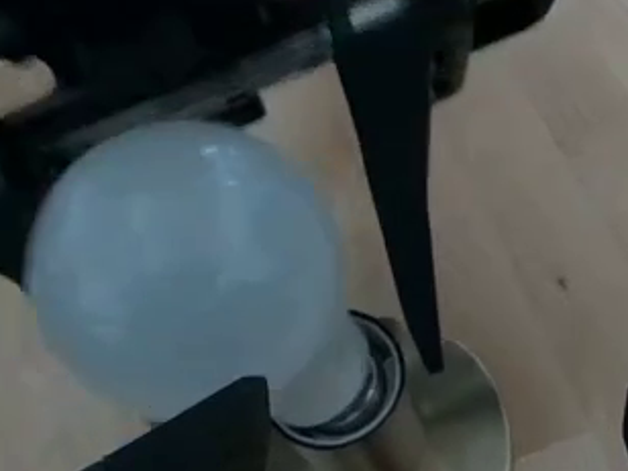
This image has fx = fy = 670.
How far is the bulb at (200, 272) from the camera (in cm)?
11.7
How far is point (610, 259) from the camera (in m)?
0.266
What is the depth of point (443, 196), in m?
0.295
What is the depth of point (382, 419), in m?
0.179
